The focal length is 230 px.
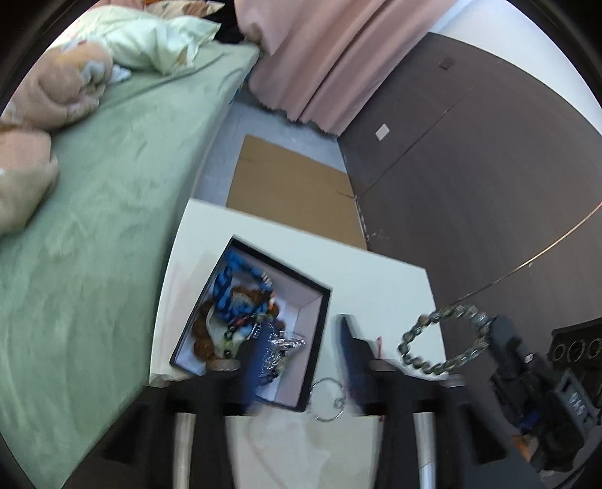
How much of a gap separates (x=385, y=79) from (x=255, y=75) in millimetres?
859

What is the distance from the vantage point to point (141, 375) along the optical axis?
0.145 m

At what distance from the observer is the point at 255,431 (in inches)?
6.51

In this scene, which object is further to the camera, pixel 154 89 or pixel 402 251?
pixel 402 251

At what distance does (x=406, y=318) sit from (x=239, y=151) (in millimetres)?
1039

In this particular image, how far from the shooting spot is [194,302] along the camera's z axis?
7.81 inches

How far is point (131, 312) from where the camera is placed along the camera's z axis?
16.5 centimetres

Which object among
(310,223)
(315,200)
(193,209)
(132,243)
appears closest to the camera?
(132,243)

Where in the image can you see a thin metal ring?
[326,399]

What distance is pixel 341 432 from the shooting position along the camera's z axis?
201mm

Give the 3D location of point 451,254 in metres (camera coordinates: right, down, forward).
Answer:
(0.520, -0.025, 0.691)

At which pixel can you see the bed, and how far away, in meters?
(113,181), 0.200 meters

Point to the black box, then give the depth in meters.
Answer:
[322,297], 0.216 meters

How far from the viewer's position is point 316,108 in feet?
4.254

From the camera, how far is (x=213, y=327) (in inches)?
6.80

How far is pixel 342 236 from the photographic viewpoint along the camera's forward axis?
1.051m

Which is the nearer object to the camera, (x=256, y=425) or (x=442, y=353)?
(x=256, y=425)

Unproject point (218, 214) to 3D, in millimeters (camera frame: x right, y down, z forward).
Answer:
(-100, -56, 257)

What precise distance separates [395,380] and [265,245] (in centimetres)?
22.5

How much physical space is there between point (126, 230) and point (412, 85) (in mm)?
1449
